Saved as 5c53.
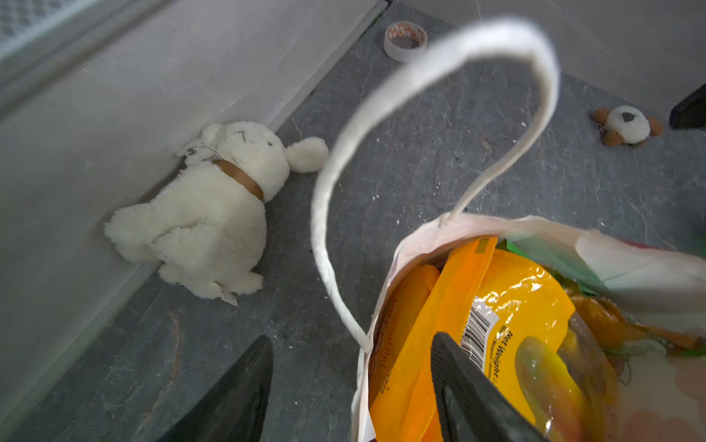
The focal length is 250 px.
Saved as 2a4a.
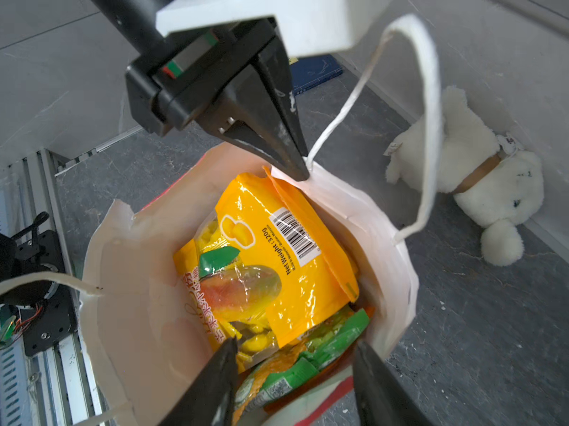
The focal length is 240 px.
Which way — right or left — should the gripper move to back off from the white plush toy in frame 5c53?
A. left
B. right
B
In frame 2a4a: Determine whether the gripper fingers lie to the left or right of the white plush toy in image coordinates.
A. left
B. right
A
